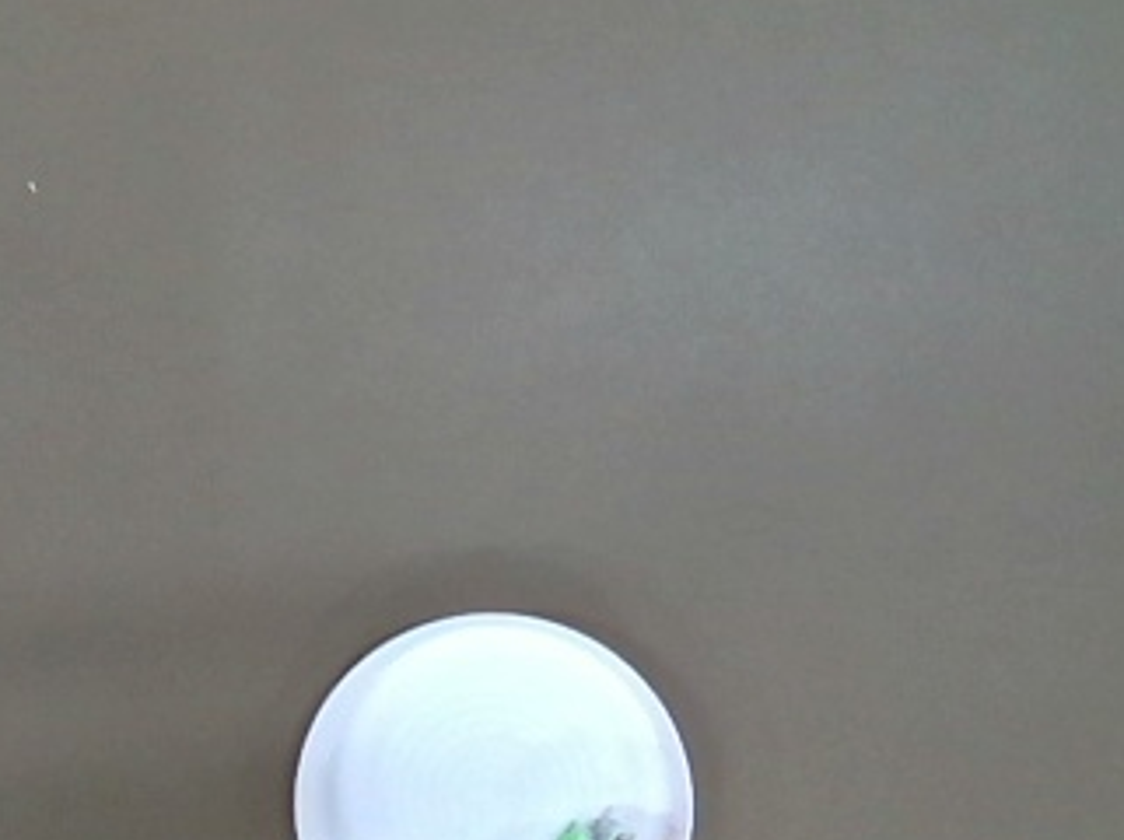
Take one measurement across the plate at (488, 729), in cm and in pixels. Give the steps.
True span ≈ 18.4 cm
Edge pixels: (295, 806), (691, 806)
Apparent span = 691 - 295 = 396 px
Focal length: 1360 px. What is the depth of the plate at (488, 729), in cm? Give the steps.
Depth = focal length × true span / apparent span = 1360 × 18.4 / 396 = 63.2 cm
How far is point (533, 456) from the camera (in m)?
0.62
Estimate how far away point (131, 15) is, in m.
0.61
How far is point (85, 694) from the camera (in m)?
0.65
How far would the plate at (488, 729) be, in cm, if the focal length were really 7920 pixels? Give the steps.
Depth = focal length × true span / apparent span = 7920 × 18.4 / 396 = 368.0 cm
